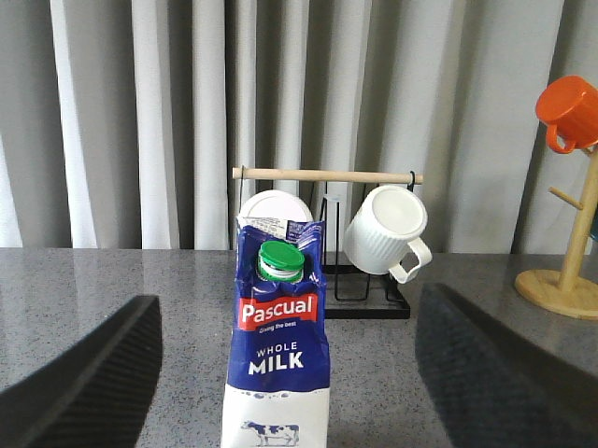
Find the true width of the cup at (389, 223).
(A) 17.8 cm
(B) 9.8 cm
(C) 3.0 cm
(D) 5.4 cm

(B) 9.8 cm

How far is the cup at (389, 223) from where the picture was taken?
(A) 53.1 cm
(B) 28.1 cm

(A) 53.1 cm

